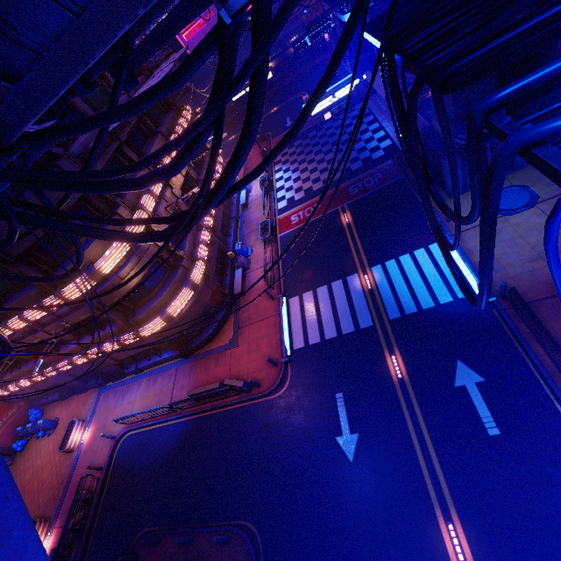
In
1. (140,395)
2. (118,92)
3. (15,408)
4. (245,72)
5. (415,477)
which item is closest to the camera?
(245,72)

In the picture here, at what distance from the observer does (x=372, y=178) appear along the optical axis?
2192cm

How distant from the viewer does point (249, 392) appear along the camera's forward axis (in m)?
16.4

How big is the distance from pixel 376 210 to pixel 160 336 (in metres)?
17.2

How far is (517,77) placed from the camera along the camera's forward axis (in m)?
13.9

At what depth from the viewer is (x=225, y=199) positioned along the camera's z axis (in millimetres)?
4363

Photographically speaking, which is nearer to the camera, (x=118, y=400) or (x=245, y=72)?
(x=245, y=72)

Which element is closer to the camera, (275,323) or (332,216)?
(275,323)

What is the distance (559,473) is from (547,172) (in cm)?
1272

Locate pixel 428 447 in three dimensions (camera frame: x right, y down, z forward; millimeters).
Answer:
(5854, 6618, 11117)

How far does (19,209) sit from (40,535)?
68.3ft

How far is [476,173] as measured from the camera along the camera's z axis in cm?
223

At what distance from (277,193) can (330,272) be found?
507 inches

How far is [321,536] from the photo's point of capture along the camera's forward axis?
36.9 ft

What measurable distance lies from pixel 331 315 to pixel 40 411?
1171 inches

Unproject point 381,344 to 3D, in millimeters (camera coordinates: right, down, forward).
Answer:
(5166, 3287, 14312)

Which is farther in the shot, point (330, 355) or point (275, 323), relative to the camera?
point (275, 323)

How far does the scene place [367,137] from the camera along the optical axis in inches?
1004

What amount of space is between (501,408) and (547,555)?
4082mm

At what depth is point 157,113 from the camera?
23.6 metres

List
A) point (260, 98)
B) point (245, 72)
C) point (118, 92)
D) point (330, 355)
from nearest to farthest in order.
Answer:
1. point (245, 72)
2. point (260, 98)
3. point (118, 92)
4. point (330, 355)

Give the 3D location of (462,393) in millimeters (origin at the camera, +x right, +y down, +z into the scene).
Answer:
(7477, 4631, 11531)

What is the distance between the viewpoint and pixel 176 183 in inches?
826
